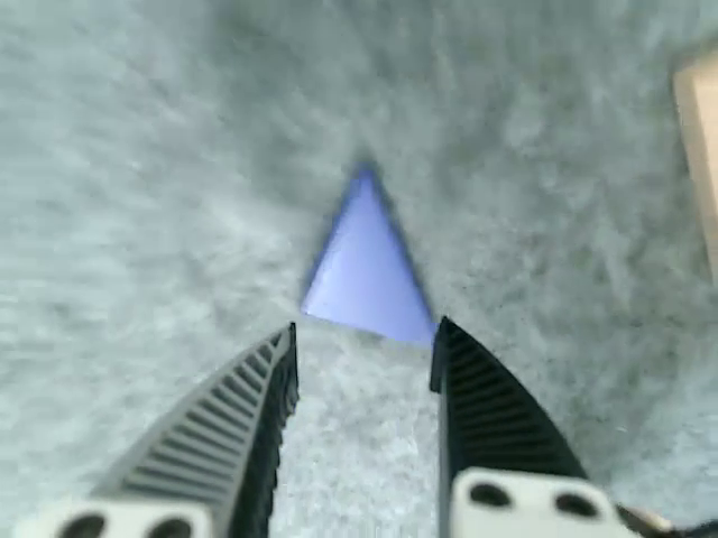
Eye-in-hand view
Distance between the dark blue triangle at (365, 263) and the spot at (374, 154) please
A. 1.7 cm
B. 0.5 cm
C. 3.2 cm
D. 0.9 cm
C. 3.2 cm
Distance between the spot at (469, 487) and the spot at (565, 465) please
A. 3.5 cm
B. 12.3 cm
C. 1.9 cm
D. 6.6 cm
C. 1.9 cm
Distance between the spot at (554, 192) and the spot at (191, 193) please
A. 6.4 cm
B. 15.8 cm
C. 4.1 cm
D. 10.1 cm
D. 10.1 cm
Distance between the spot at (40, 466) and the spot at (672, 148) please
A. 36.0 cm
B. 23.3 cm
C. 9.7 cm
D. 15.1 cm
B. 23.3 cm
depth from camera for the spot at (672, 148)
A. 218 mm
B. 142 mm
B. 142 mm
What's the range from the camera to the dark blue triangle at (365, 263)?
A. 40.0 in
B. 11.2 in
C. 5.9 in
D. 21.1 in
C. 5.9 in
